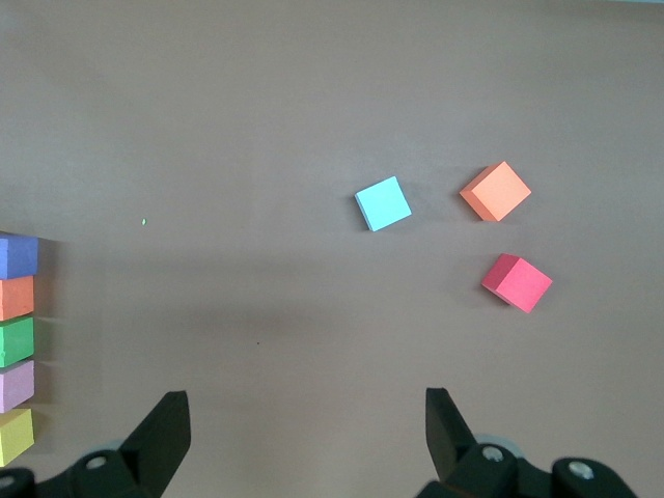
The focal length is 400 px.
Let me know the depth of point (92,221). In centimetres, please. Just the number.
62.4
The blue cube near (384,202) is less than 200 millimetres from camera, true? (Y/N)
N.
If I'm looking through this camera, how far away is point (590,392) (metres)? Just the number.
0.653
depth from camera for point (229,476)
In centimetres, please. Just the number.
66.4
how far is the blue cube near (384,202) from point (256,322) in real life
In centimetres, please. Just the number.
27.5
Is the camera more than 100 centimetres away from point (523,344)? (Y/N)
N.
